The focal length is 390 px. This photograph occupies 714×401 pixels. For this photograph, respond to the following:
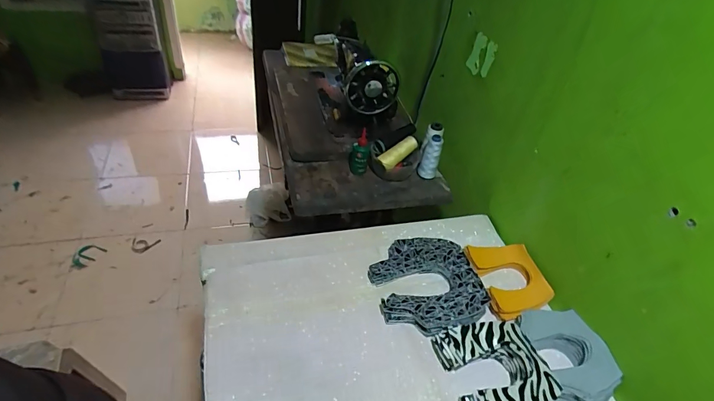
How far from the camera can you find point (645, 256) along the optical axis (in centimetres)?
55.1

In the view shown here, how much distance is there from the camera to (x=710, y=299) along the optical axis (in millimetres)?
480

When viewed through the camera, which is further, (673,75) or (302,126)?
(302,126)

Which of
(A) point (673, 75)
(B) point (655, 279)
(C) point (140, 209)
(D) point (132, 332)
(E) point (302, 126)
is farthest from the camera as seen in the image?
(C) point (140, 209)

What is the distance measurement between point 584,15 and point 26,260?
5.956ft

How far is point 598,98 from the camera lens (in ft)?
1.931

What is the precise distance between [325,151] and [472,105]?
37.7cm

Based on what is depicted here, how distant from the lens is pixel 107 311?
139.2cm

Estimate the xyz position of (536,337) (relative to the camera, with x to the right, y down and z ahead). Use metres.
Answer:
(0.295, 0.225, 0.646)

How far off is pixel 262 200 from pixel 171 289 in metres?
0.509

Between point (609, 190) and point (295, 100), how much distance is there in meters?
0.872

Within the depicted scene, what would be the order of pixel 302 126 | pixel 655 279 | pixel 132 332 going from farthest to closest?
pixel 132 332 → pixel 302 126 → pixel 655 279

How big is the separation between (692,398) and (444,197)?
1.836ft

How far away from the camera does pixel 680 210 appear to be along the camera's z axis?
0.494m

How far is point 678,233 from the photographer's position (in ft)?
1.651

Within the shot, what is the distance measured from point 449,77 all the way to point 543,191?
0.413 meters

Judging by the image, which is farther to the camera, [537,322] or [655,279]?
[537,322]

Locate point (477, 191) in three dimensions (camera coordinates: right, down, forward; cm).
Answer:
(28.6, -2.0, 93.8)

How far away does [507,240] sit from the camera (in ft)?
2.717

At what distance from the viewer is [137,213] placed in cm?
177.3

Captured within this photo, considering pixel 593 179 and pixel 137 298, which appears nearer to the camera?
pixel 593 179

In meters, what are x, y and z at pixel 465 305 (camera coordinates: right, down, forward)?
(0.186, 0.180, 0.676)

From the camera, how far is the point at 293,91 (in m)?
1.179
